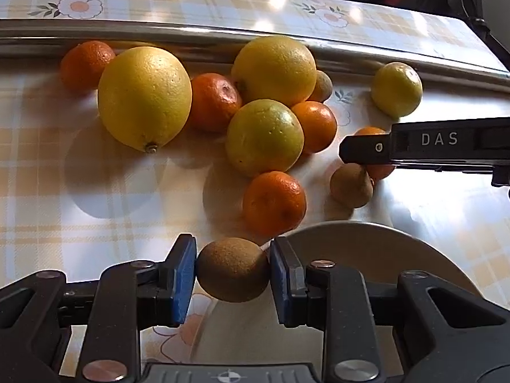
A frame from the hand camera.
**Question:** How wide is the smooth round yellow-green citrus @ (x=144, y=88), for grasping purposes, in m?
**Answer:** 0.054

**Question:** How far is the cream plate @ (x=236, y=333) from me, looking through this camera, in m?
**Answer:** 0.177

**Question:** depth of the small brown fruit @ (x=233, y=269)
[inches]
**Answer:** 5.3

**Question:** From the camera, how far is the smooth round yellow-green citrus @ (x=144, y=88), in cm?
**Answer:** 22.2

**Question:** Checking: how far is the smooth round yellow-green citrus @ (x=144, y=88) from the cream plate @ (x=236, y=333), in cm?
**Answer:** 13.1

